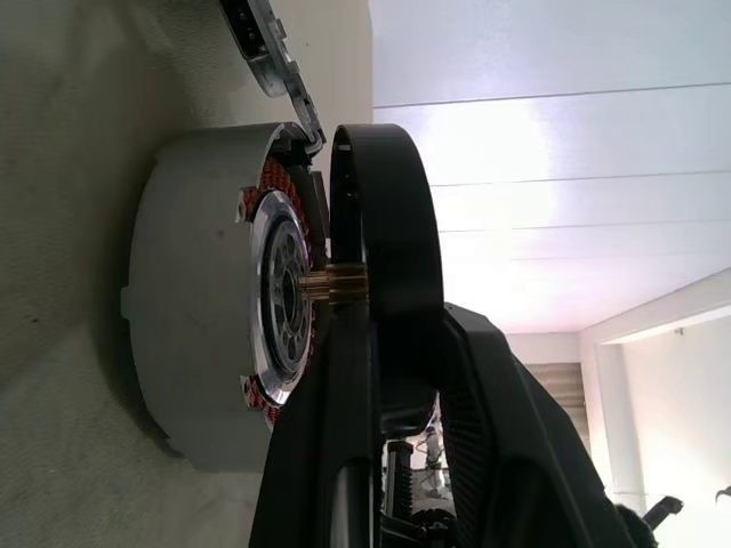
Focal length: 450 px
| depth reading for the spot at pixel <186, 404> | 9 cm |
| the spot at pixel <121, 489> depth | 9 cm |
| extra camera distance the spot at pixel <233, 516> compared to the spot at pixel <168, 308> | 5 cm |
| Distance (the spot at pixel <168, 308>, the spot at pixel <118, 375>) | 2 cm |
